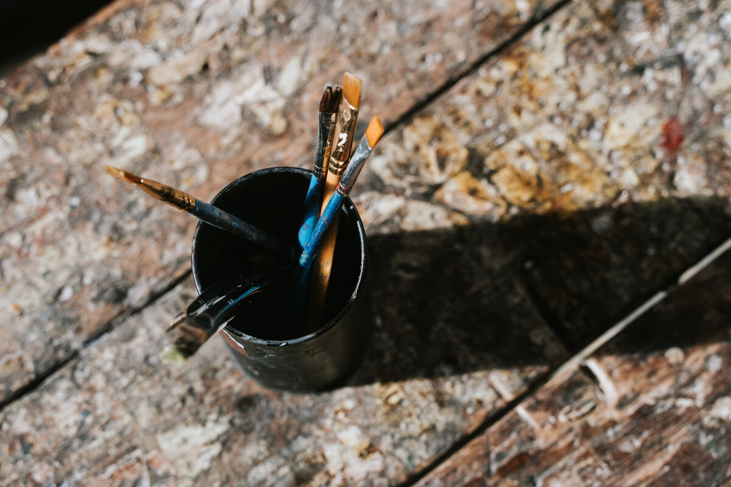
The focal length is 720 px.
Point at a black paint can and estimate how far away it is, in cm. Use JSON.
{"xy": [257, 325], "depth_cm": 36.3}
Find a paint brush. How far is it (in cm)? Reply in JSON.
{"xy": [330, 189], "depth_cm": 31.0}
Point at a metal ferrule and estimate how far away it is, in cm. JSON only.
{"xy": [343, 137], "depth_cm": 29.3}
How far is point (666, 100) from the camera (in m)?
0.464
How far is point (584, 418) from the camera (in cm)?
41.9
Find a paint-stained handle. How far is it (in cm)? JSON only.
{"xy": [321, 229], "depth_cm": 30.6}
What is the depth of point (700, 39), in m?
0.474
